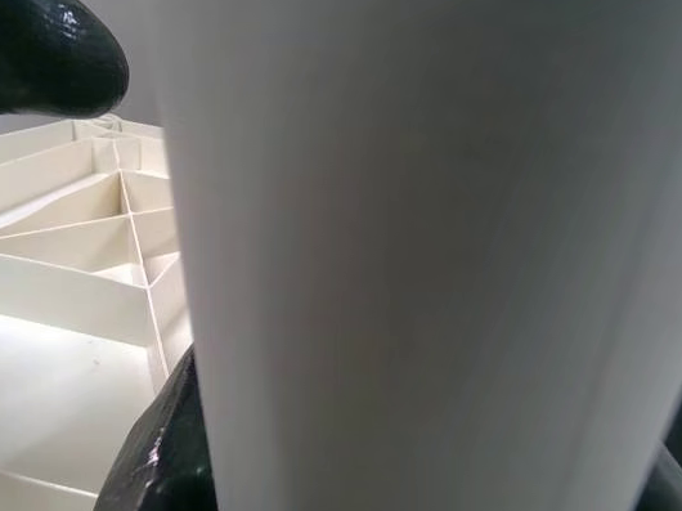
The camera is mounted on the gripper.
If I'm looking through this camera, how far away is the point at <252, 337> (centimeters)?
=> 5.3 cm from the camera.
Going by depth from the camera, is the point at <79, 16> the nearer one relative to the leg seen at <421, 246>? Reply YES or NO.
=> NO
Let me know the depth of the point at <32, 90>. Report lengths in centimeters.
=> The camera is 9.1 cm from the point at <32, 90>.
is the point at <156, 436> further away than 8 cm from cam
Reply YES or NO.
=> NO
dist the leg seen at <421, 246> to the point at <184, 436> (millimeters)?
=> 38 mm
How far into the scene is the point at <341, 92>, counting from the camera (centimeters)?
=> Approximately 4.3 cm.
